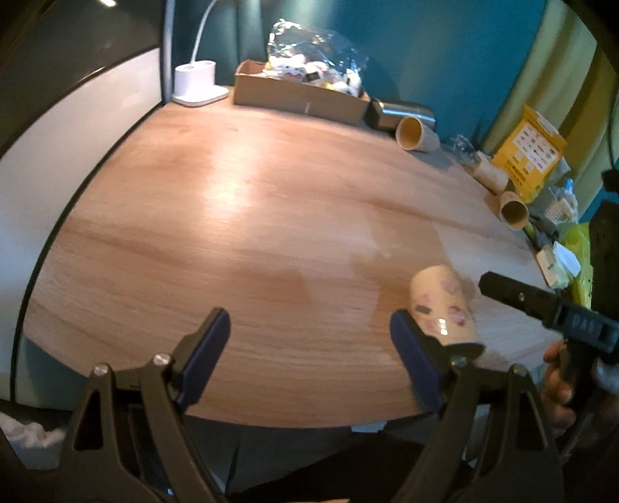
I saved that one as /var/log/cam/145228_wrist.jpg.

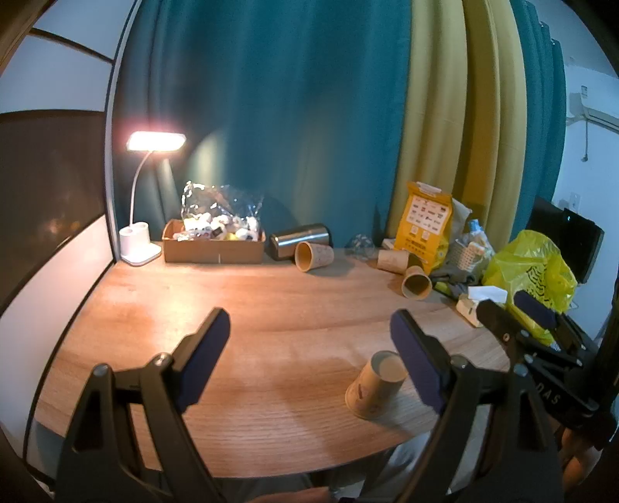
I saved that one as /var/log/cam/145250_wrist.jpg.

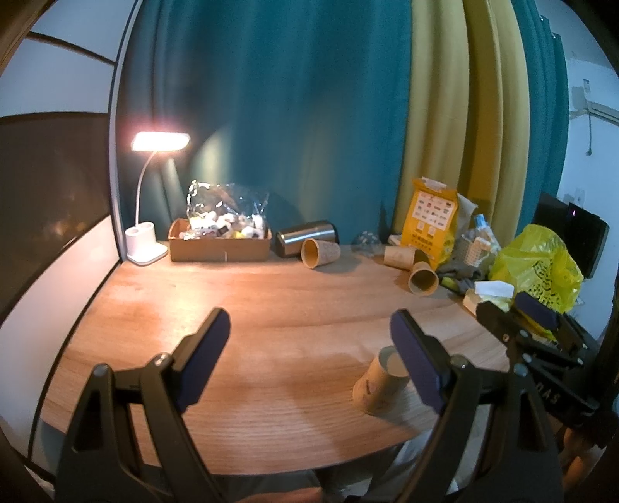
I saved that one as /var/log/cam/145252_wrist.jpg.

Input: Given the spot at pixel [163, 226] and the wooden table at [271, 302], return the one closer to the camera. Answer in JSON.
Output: {"estimate": "wooden table at [271, 302]"}
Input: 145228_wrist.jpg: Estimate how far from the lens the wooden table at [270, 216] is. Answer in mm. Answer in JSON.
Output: {"estimate_mm": 243}
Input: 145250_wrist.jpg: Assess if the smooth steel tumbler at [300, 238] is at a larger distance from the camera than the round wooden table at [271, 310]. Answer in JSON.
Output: {"estimate": true}
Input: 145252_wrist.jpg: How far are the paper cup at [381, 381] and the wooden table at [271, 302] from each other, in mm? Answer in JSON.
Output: {"estimate_mm": 273}
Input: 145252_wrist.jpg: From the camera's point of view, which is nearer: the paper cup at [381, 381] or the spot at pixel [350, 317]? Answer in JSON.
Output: {"estimate": "paper cup at [381, 381]"}
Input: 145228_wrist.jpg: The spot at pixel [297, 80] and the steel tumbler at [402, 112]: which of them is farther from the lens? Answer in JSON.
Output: {"estimate": "steel tumbler at [402, 112]"}
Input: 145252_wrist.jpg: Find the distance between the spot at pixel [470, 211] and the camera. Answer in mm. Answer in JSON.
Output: {"estimate_mm": 597}
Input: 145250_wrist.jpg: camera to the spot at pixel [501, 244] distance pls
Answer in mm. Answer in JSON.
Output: {"estimate_mm": 764}
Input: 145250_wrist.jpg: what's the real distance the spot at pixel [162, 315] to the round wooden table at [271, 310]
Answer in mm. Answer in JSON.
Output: {"estimate_mm": 210}
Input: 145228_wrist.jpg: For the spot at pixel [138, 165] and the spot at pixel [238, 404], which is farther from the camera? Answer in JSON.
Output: {"estimate": "spot at pixel [138, 165]"}
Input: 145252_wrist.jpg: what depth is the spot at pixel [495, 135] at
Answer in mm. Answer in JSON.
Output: {"estimate_mm": 550}
